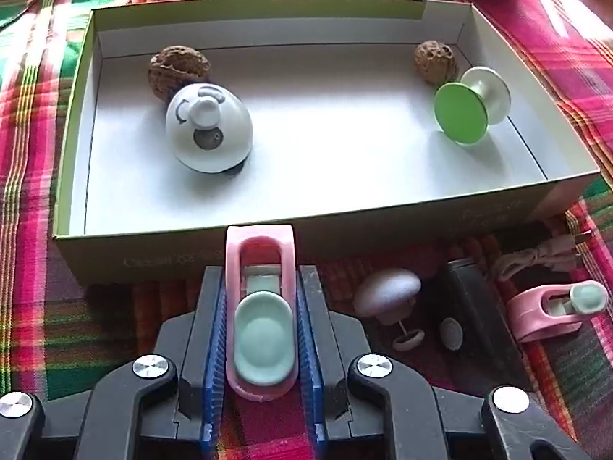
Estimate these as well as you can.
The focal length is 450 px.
In photo terms, if a rope tied to the white round knob-topped toy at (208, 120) is pulled rightwards, does the white round knob-topped toy move toward the centre or away from the centre?
[A] away from the centre [B] toward the centre
-> [B]
If the image were mistakenly rotated a full 360 degrees, which side of centre would the white round knob-topped toy land on, right or left?
[A] right [B] left
-> [B]
